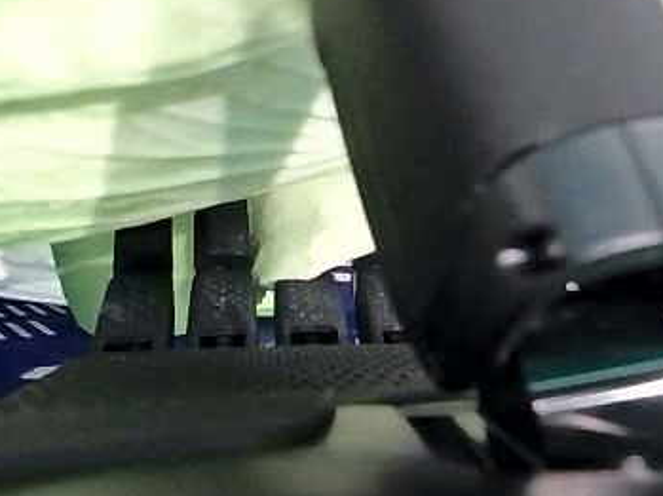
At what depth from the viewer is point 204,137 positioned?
0.366ft

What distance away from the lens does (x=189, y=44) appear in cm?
10.2

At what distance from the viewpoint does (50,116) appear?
10.5 cm

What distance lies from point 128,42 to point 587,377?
0.092 meters

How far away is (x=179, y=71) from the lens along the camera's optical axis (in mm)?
102

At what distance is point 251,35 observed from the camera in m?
0.100

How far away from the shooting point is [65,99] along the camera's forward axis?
103mm

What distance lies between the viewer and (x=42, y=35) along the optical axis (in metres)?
0.101

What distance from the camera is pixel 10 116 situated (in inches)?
4.12

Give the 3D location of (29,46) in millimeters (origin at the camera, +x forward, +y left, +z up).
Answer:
(101, 57, 38)

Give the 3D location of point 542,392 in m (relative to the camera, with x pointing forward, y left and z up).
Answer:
(0.055, -0.019, -0.013)

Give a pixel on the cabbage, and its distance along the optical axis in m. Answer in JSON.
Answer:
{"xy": [44, 69], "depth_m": 0.100}
